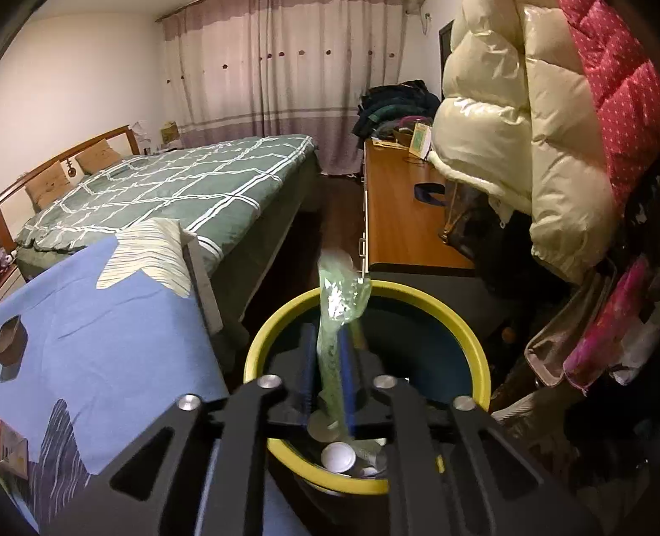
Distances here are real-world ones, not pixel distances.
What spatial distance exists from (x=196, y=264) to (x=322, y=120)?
2578mm

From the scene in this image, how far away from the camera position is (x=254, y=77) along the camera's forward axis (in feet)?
7.310

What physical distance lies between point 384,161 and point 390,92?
143.0cm

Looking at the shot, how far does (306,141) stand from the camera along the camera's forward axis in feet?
5.889

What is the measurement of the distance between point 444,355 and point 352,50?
9.693 ft

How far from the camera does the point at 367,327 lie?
338mm

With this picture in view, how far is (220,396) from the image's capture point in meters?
0.168

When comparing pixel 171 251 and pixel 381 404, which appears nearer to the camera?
pixel 381 404

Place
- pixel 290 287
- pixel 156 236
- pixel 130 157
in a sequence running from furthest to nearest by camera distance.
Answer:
pixel 130 157, pixel 290 287, pixel 156 236

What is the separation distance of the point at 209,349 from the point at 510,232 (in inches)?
15.65

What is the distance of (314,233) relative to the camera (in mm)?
2009

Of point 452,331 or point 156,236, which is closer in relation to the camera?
point 452,331

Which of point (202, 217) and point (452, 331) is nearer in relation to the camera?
point (452, 331)

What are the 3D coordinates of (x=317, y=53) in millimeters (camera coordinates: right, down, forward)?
(-113, -2274, 2037)

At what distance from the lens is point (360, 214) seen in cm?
220.3

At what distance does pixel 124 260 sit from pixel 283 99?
9.254ft

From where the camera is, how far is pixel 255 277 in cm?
100.6

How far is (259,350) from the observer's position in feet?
0.777

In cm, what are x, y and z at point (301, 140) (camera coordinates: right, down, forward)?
(-20.5, -94.8, 175.9)

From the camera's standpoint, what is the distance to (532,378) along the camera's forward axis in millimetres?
337

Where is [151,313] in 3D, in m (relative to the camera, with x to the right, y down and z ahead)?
(-0.173, 0.044, 0.206)

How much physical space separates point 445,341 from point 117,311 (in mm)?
369

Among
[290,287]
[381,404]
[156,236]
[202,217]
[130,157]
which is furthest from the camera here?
[130,157]
